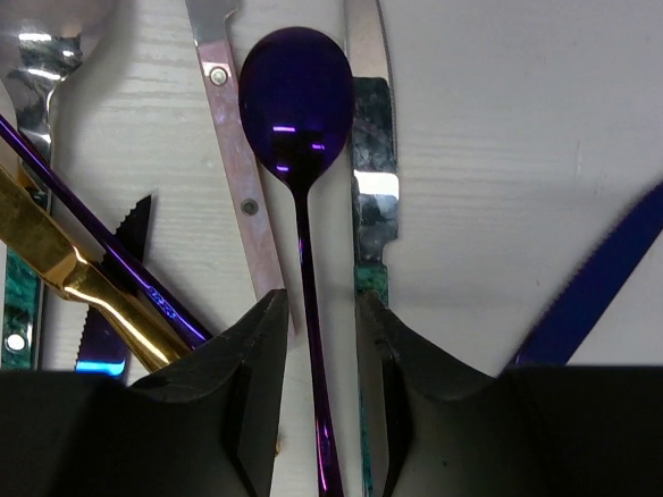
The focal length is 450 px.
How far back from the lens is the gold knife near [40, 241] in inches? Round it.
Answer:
Approx. 6 inches.
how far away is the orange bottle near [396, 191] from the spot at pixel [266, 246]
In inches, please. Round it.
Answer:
Orange bottle not visible.
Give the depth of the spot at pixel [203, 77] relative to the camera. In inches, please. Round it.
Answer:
Approx. 6 inches.
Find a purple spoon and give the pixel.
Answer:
[298, 97]
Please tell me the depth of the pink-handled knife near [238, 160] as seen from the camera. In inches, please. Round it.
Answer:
Approx. 6 inches.
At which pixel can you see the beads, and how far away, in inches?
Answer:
Not visible.
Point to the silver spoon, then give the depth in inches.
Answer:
[45, 25], 5 inches
